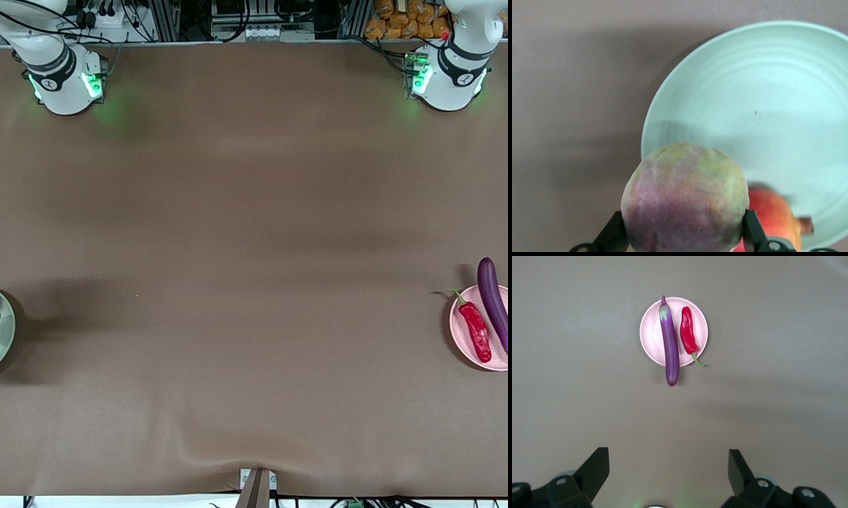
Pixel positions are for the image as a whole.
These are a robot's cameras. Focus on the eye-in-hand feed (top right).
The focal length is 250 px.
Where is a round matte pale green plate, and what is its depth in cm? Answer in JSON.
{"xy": [829, 102], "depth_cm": 21.2}
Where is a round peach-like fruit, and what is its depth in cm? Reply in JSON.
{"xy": [685, 207], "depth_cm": 12.1}
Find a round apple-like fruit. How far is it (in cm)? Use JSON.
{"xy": [772, 216], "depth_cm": 20.4}
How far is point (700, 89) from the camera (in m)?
0.213
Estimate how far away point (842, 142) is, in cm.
22.3
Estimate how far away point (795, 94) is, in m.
0.213
